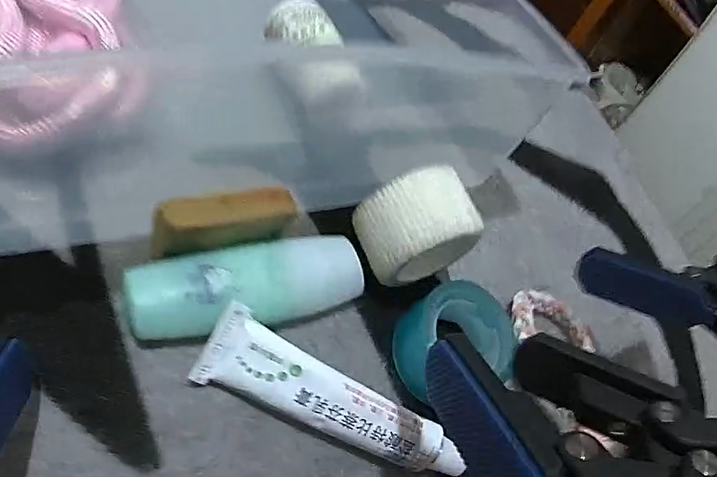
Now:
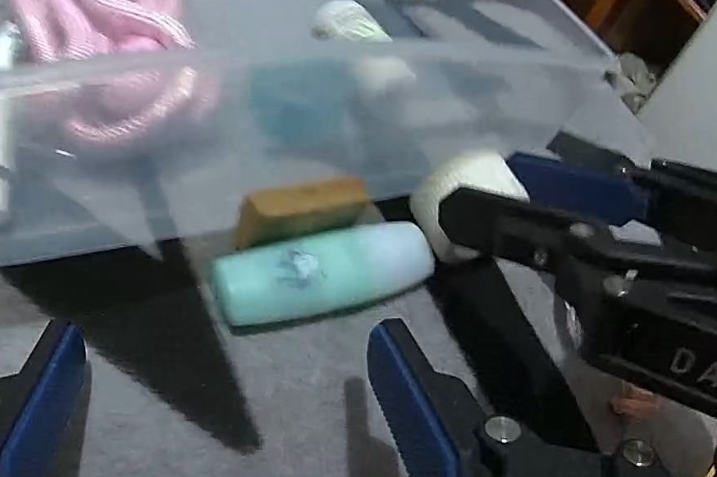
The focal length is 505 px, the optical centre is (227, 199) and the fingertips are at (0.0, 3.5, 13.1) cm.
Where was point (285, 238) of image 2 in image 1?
[200, 250]
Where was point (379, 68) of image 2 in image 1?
[323, 72]
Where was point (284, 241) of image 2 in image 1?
[198, 253]
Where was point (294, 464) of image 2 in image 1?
out of view
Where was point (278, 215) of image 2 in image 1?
[191, 226]
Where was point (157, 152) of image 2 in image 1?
[79, 152]
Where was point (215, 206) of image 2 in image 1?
[135, 211]
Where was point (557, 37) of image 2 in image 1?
[531, 44]
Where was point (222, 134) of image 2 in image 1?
[149, 136]
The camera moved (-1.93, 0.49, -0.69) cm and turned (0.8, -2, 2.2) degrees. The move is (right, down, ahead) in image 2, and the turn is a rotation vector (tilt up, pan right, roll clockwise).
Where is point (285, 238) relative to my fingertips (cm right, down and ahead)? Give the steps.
In image 1: (200, 250)
Lens distortion: small
Without the rotation = (200, 250) rotated by (-0.8, 2, -2.2) degrees = (220, 258)
Shift in x = 220 - 285 = -65 px
Pixels from centre = 220 - 227 = -7 px
Depth = (focal length * move right - pixels from centre * move ahead) / shift = (505 * (-1.93) - (-7) * (-0.69)) / (-65) = (-974.65 - 4.83) / (-65) = -979.48 / (-65) = 15.1 cm
Right of the camera = (x - centre x) * depth / focal length = (285 - 227) * 15.1 / 505 = 1.7 cm
Down from the camera = (y - centre y) * depth / focal length = (238 - 199) * 15.1 / 505 = 1.2 cm
Offset = (right, down, depth) - fingertips = (1.7, 1.2, 15.1) - (0.0, 3.5, 13.1) = (1.7, -2.3, 2.0) cm
Between the fingers? no
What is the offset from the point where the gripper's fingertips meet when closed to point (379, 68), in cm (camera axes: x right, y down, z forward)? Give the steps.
In image 1: (323, 72)
Lens distortion: too large to triangulate
Estimated depth ~ 11.7 cm
Right of the camera ~ 3.7 cm
Down from the camera ~ -3.2 cm
Offset = (right, down, depth) - fingertips = (3.7, -3.2, 11.7) - (0.0, 3.5, 13.1) = (3.7, -6.7, -1.4) cm
Between the fingers? no
